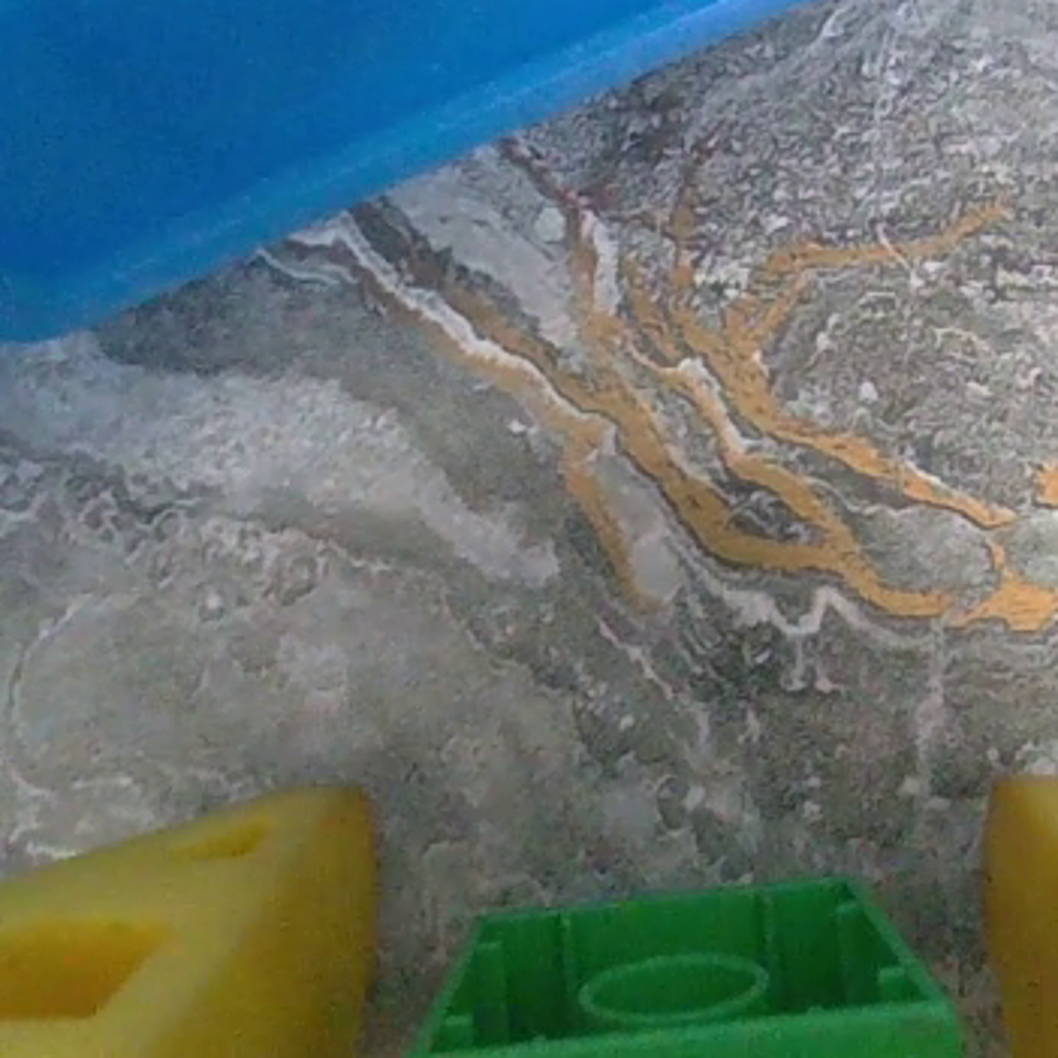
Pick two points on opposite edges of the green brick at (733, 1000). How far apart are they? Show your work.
Actual span ≈ 3.1 cm
Endpoints: (438, 1000), (947, 1000)
Span in the image = 947 - 438 = 509 px
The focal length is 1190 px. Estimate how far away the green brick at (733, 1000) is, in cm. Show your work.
Distance from the camera = focal length × actual span / span in the image = 1190 × 3.1 / 509 = 7.2 cm
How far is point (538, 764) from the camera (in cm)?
9.8
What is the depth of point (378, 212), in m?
0.10
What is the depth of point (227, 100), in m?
0.07
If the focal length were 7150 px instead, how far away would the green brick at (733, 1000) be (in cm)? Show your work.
Distance from the camera = focal length × actual span / span in the image = 7150 × 3.1 / 509 = 43.5 cm
